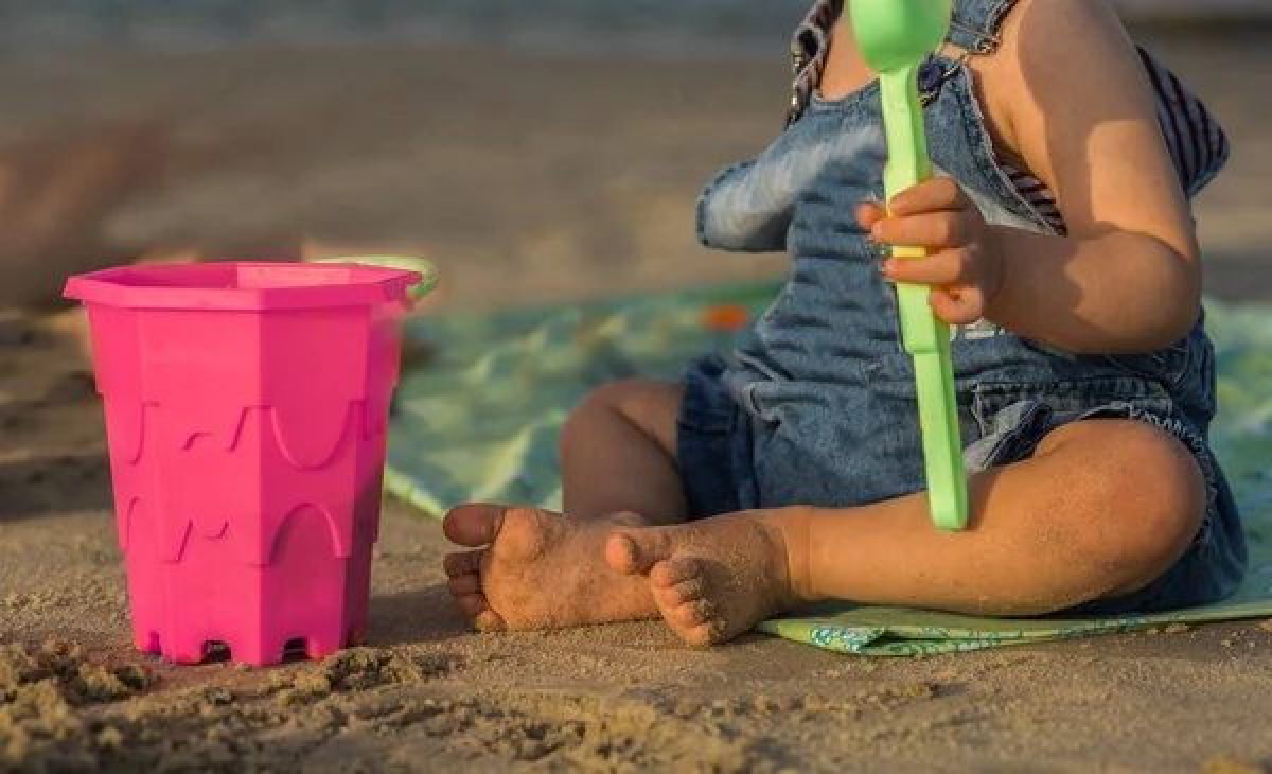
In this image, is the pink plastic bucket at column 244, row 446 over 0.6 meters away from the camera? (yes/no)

Yes.

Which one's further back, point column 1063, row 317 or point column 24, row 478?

Point column 24, row 478.

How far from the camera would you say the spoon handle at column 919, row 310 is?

About 1.19 meters.

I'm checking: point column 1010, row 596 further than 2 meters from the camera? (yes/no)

No.

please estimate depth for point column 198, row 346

About 1.22 meters.

